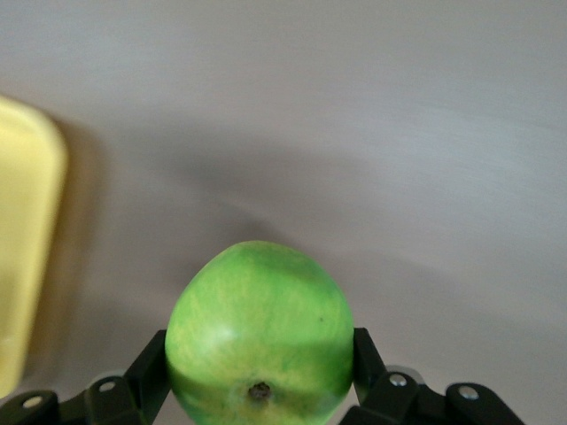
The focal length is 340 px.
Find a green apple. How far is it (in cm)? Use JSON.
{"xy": [260, 328], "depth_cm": 12.1}
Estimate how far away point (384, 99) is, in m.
0.243
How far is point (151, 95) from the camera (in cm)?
26.6
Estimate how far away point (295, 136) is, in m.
0.257
